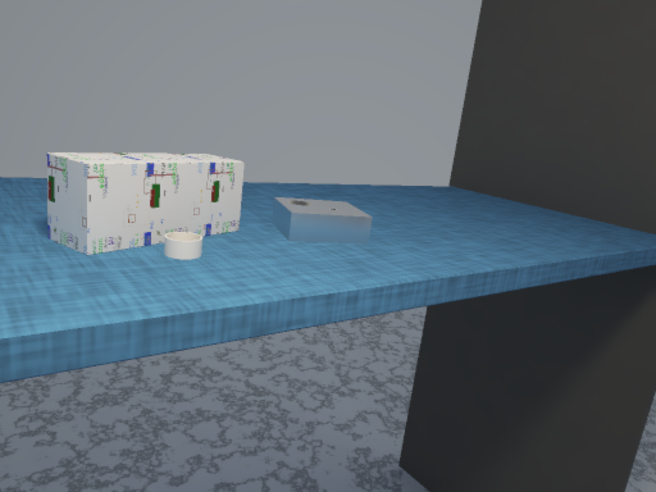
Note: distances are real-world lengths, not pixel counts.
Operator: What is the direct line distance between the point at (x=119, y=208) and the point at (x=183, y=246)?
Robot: ~6.3 centimetres
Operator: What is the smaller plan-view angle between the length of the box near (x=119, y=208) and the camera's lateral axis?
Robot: ~55°
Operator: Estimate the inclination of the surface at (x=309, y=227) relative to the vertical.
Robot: ~0°
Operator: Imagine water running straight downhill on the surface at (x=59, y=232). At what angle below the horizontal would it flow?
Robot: ~90°
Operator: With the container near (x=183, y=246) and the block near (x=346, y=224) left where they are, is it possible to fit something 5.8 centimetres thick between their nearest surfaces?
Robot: Yes
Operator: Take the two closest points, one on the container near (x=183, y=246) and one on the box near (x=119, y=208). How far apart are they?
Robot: ~2.0 centimetres
